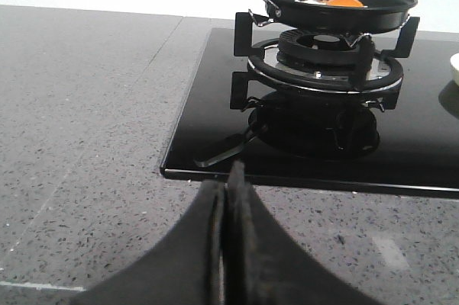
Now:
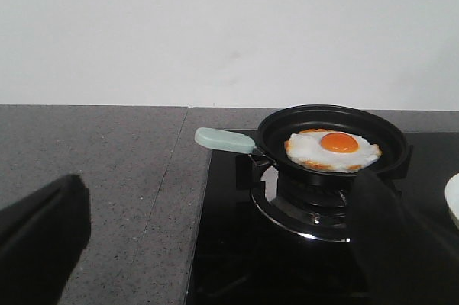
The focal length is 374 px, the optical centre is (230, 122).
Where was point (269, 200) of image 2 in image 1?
[267, 63]
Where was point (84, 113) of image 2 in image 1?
[74, 13]
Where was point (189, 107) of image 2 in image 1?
[184, 16]
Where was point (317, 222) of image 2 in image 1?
[319, 77]
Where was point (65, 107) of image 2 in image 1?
[54, 9]
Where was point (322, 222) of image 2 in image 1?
[324, 78]
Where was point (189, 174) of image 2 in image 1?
[183, 53]
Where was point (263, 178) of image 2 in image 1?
[262, 52]
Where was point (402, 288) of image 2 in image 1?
on the gripper
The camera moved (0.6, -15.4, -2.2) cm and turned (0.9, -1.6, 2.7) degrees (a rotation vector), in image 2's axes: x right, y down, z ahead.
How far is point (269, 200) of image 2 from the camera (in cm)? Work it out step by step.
In image 1: (267, 63)
Lens distortion: small
Corrected for the turn = (267, 63) rotated by (-0.9, 1.6, -2.7) degrees = (275, 67)
Shift in y = 67 − 200 = -133 px
Pixels from centre = 67 − 122 = -55 px
Depth = (focal length × move down − pixels from centre × move ahead) ÷ shift = (374 × (-15.4) − (-55) × (-2.2)) ÷ (-133) = (-5759.6 − 121) ÷ (-133) = -5880.6 ÷ (-133) = 44.2 cm
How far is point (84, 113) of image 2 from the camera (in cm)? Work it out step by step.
In image 1: (74, 13)
Lens distortion: small
Corrected for the turn = (74, 13) rotated by (-0.9, 1.6, -2.7) degrees = (82, 28)
Shift in y = 28 − 113 = -85 px
Pixels from centre = 28 − 122 = -94 px
Depth = (focal length × move down − pixels from centre × move ahead) ÷ shift = (374 × (-15.4) − (-94) × (-2.2)) ÷ (-85) = (-5759.6 − 206.8) ÷ (-85) = -5966.4 ÷ (-85) = 70.2 cm
